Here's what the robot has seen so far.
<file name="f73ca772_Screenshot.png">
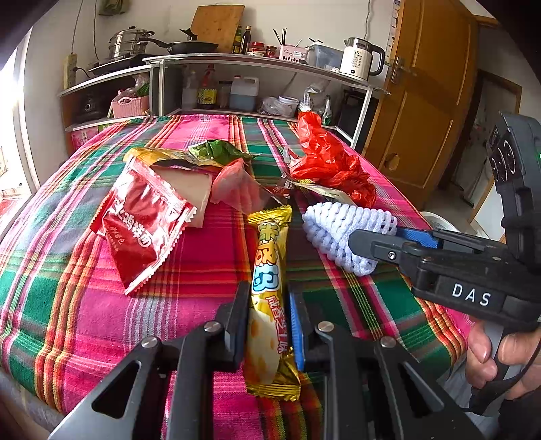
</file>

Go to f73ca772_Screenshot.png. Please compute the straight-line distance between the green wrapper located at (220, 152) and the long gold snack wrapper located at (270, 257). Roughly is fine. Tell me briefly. Close to 6 inches.
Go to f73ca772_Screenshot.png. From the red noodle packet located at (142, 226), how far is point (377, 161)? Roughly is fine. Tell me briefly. roughly 51 inches
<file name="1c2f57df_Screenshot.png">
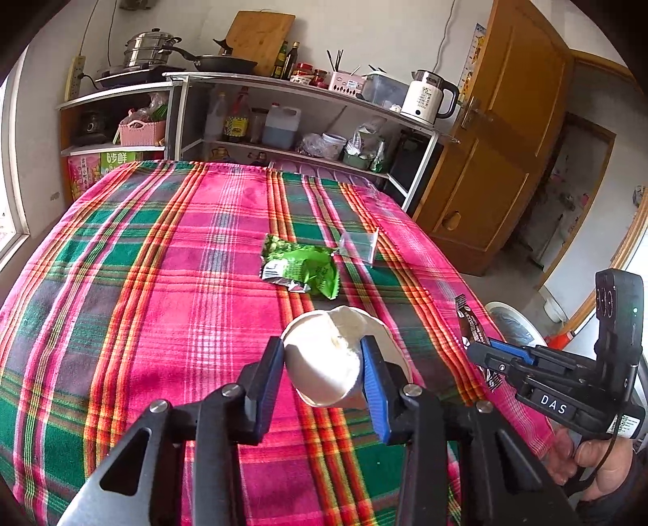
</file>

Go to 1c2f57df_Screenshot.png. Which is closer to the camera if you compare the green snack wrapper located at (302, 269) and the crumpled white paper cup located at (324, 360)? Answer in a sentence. The crumpled white paper cup is closer to the camera.
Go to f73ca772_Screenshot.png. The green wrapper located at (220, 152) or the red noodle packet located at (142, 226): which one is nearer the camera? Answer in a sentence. The closer one is the red noodle packet.
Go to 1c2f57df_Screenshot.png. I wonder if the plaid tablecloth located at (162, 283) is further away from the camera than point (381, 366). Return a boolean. true
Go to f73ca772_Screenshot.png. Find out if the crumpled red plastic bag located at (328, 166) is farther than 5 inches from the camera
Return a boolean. true
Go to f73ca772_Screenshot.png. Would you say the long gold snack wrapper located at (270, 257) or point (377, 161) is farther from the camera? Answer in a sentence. Point (377, 161) is the farther one.
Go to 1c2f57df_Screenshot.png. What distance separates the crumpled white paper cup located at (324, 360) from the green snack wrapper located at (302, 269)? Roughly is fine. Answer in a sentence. I get 5 inches.
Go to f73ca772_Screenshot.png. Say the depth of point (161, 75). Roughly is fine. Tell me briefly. Somewhere near 26 inches.
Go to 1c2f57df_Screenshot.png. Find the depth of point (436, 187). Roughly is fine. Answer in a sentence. I'd say 41 inches.
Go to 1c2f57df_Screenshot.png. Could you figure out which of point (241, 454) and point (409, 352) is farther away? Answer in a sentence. Point (409, 352) sits farther back.
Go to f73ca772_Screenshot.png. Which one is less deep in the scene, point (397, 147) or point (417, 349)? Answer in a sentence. That's point (417, 349).
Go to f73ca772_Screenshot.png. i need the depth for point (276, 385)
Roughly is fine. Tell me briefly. Somewhere near 3 inches.
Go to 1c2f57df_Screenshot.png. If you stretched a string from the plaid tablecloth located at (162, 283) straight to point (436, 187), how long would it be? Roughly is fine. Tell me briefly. About 47 inches.
